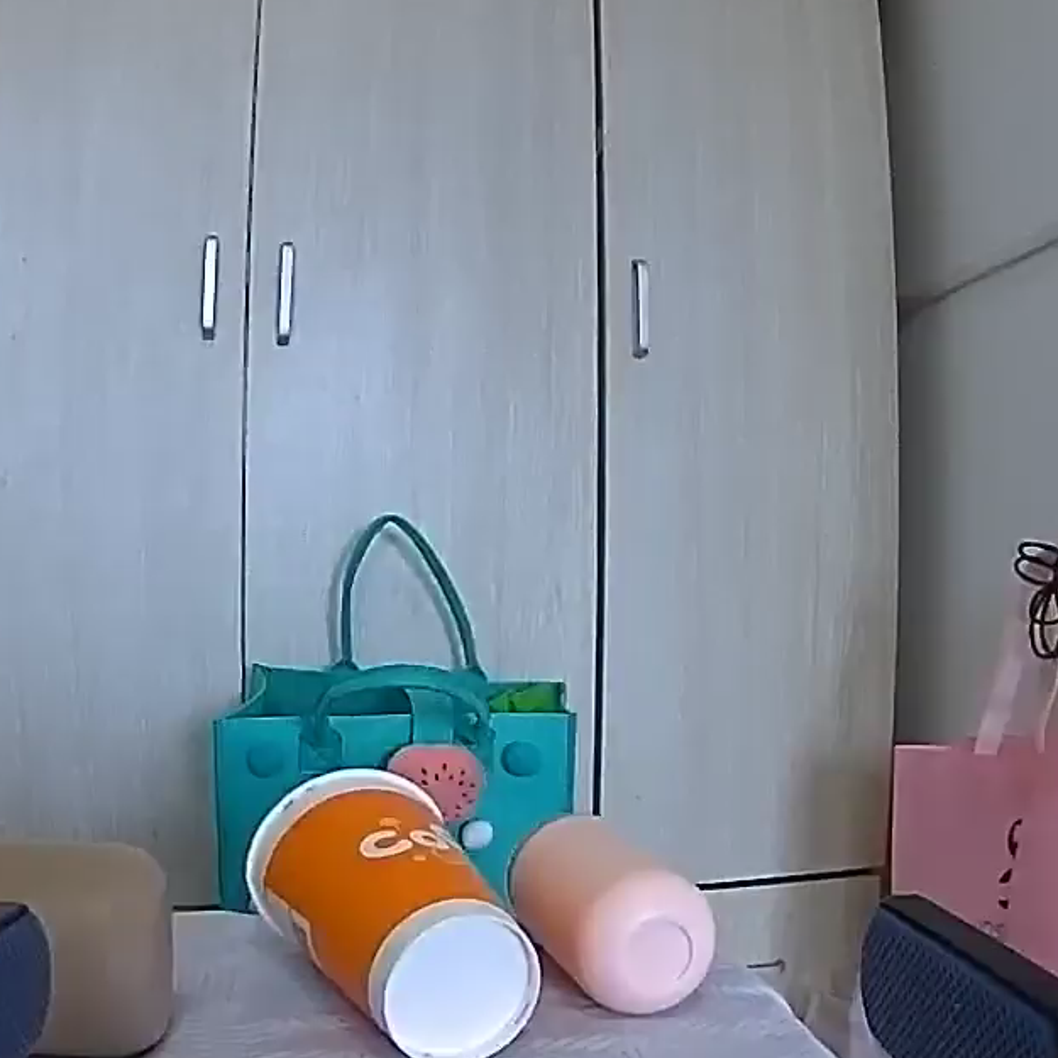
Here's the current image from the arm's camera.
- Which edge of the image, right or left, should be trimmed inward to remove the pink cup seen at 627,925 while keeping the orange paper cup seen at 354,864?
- right
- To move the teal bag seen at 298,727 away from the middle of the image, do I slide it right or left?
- left
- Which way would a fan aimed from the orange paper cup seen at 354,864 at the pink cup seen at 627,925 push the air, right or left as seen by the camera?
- right
